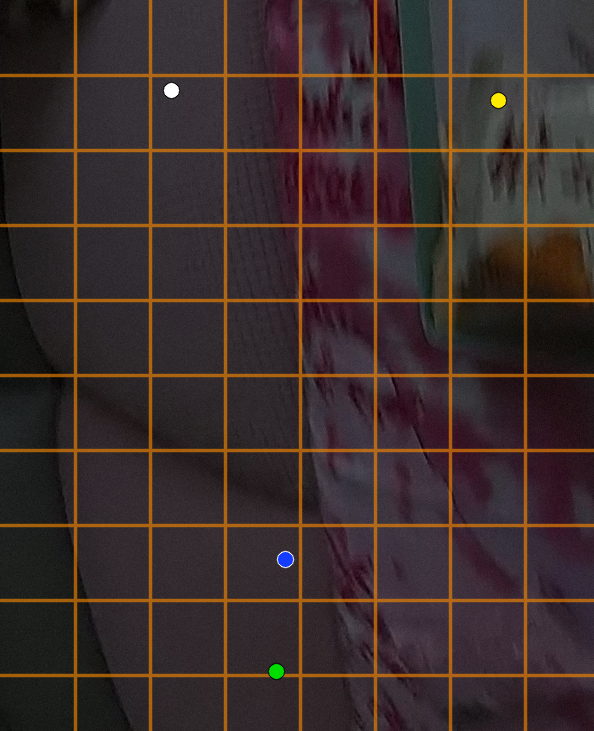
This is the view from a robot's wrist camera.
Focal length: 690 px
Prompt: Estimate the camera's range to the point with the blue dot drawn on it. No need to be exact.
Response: 19 in

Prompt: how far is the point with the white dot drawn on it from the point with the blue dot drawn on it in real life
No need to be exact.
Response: 12 in

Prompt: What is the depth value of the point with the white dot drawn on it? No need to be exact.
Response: 15 in

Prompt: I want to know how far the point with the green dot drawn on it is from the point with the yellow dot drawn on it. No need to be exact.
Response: 18 in

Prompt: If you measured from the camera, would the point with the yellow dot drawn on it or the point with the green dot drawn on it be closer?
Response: the point with the yellow dot drawn on it

